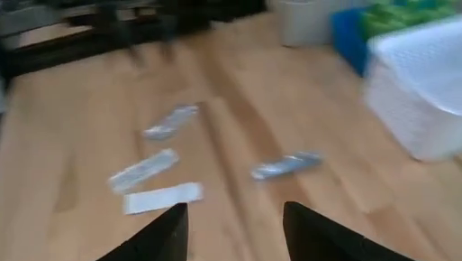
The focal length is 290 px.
Please report the left/right offset of the white plastic basket at pixel column 430, row 84 from the gripper. Answer in millimeters.
Answer:
302 mm right, roughly.
How far ahead of the fingertips, in the direction they point, is the white plastic basket at pixel column 430, row 84? Answer in millimeters.
Answer:
333 mm forward.
camera view, up or down, to get the fingers pointed at the white plastic basket at pixel column 430, row 84
Answer:
In the picture, up.
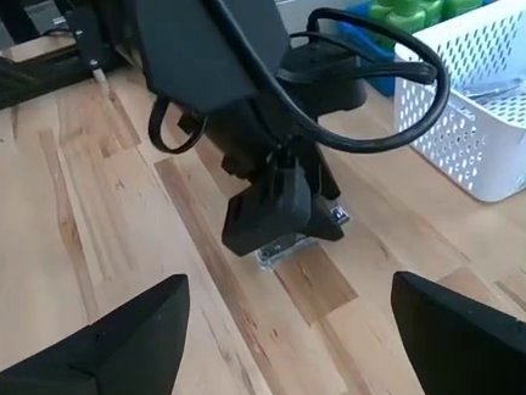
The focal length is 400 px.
Please report the left/right offset of the white basket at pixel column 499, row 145 from the gripper. Answer in millimeters.
Answer:
160 mm right, roughly.
How far ahead of the fingertips, in the direction they point, is the white basket? Answer in millimeters.
Answer:
182 mm forward.
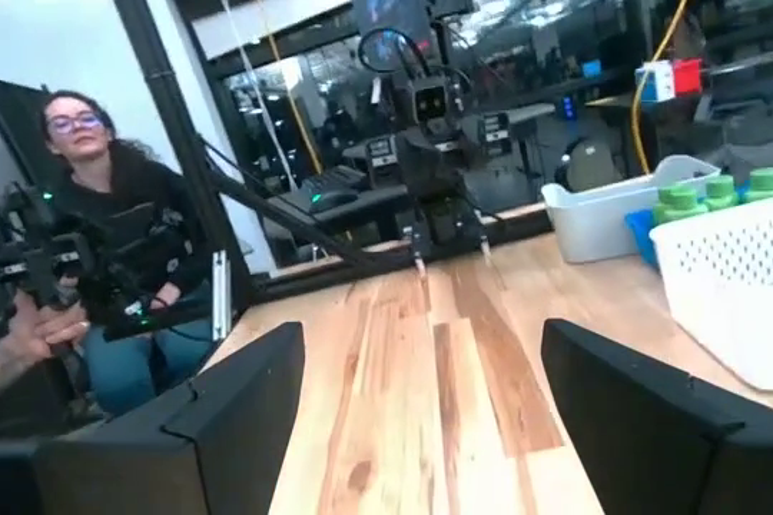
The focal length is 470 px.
Please report the left/right offset of the white basket at pixel column 747, row 255 from the gripper. Answer in millimeters.
Answer:
319 mm right, roughly.
How far ahead of the fingertips, in the direction they point, is the white basket at pixel column 747, row 255? Answer in millimeters.
Answer:
298 mm forward.
